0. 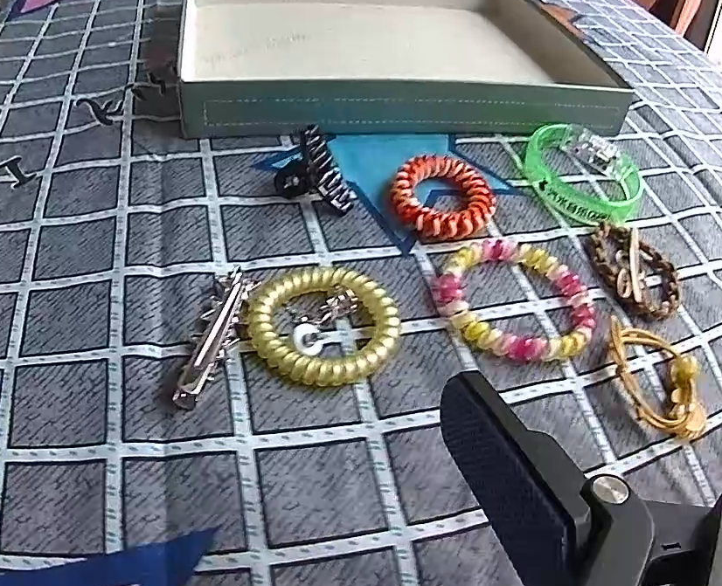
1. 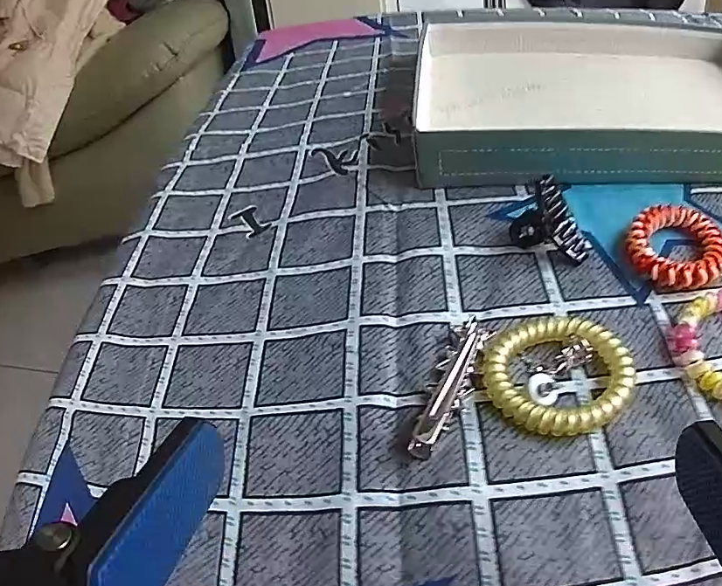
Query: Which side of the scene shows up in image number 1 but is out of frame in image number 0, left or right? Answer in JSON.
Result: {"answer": "left"}
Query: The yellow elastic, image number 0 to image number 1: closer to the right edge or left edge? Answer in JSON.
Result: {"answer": "right edge"}
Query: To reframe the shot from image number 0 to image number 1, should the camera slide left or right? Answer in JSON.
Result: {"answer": "left"}
